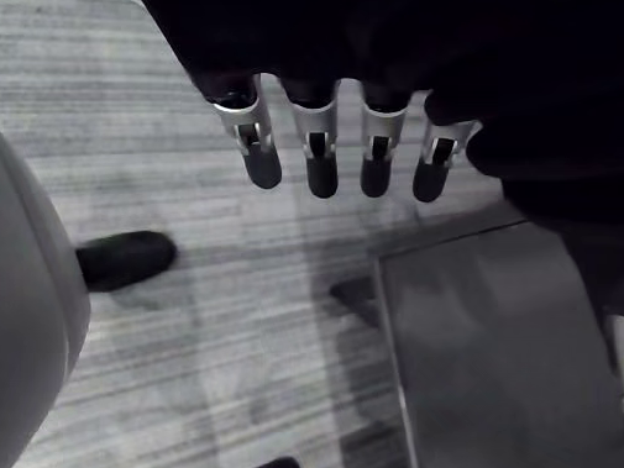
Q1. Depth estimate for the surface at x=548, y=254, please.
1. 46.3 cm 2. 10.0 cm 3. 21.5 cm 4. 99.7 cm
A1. 3

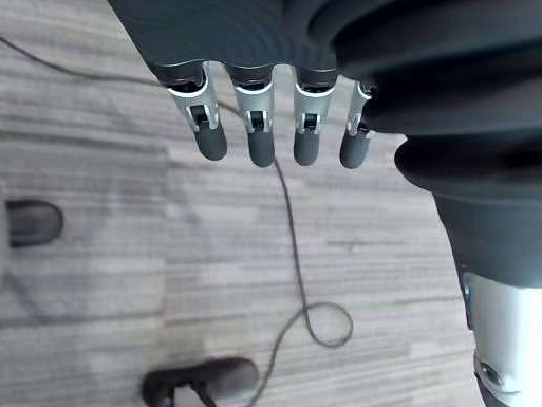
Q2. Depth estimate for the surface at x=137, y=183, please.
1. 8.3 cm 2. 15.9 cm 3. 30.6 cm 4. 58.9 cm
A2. 4

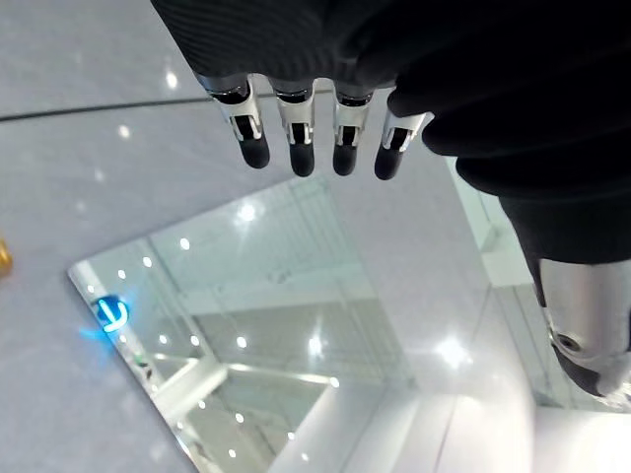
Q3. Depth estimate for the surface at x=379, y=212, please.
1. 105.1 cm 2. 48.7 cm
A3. 1

